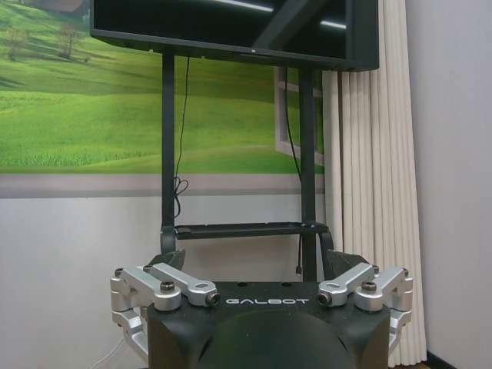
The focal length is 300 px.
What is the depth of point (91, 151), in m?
1.072
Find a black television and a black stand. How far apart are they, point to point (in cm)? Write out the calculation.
Black television: at (324, 34), depth ≈ 102.5 cm
Black stand: at (308, 228), depth ≈ 96.7 cm
Difference in the image plane ≈ 66.2 cm
Depth difference = 102.5 - 96.7 = 5.8 cm
Distance = sqrt(difference in the image plane^2 + depth difference^2) = sqrt(66.2^2 + 5.8^2) = 66.5 cm
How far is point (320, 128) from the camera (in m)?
1.257
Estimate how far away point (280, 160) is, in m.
1.223
